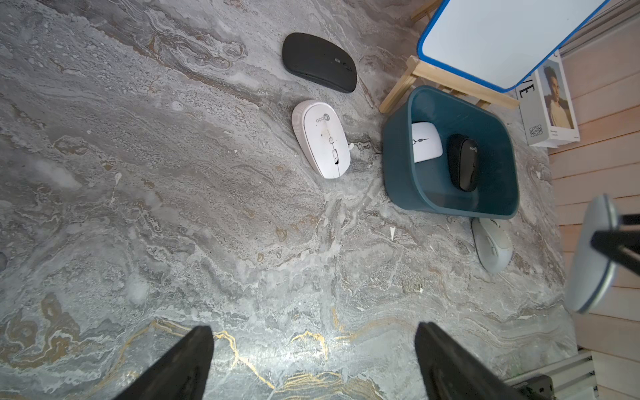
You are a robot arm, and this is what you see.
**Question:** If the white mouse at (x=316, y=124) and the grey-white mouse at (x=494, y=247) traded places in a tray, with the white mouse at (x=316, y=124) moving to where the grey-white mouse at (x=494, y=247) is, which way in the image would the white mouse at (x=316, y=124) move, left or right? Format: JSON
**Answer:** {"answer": "right"}

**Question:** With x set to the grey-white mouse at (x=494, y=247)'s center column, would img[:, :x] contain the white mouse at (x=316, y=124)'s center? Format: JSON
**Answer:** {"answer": "yes"}

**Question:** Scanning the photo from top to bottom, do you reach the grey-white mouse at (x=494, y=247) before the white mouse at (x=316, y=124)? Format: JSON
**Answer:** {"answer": "no"}

